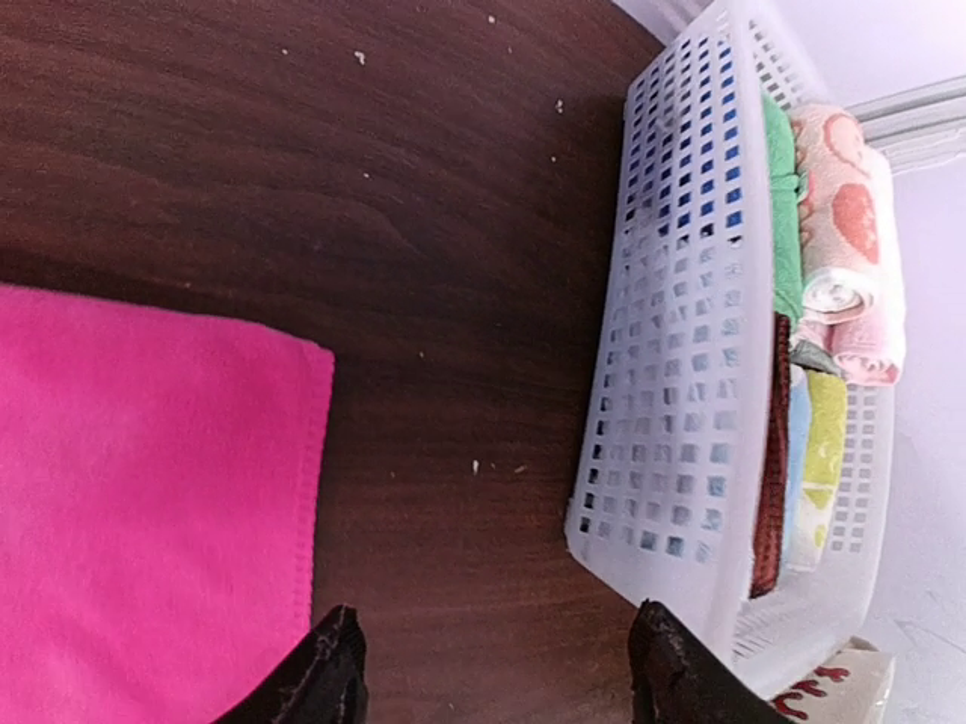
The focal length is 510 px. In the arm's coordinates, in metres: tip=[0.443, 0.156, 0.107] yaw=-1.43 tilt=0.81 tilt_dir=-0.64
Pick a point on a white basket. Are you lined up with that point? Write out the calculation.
White basket: at (679, 300)
Spot straight below the gripper: (344, 546)
Offset right in the picture ≈ 0.106 m
Offset up in the picture ≈ 0.086 m
Picture right, in the arm's axes = (cos(yaw), sin(yaw)) = (cos(-1.43), sin(-1.43)) = (0.140, -0.990)
Picture up, in the arm's axes = (-sin(yaw), cos(yaw)) = (0.990, 0.140)
Move = offset right × picture right + offset up × picture up = 0.106 × (0.140, -0.990) + 0.086 × (0.990, 0.140) = (0.100, -0.093) m
New position = tip + move = (0.443, 0.156) + (0.100, -0.093) = (0.543, 0.063) m
Distance to move = √(0.100² + (-0.093)²) = 0.137 m
Lined up (within 0.02 m)? 0.137 ≥ 0.02, so no
